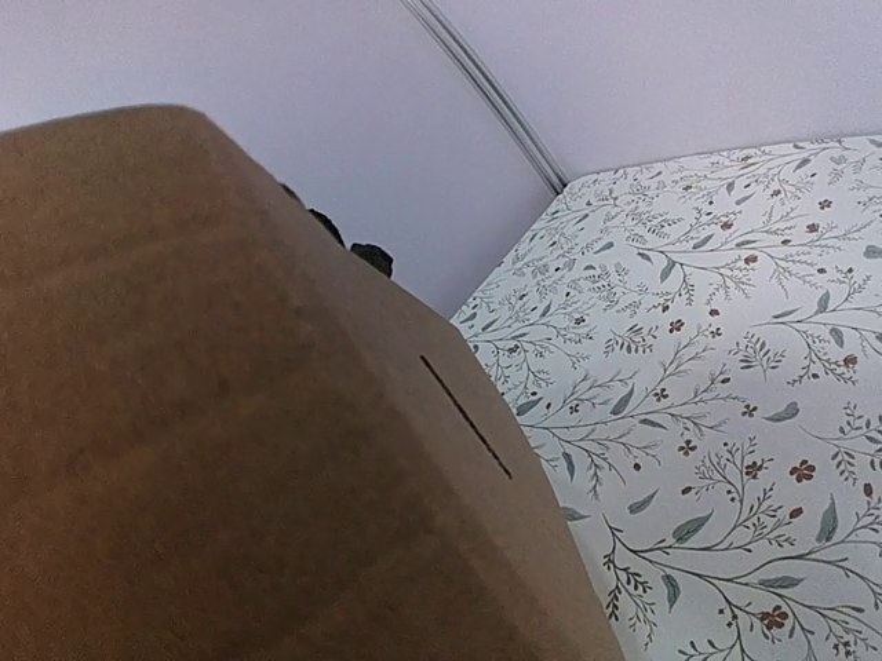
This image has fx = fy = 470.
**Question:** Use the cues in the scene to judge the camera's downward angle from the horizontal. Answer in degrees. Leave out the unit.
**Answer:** 24

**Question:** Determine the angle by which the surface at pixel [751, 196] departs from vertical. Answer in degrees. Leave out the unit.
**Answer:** 90

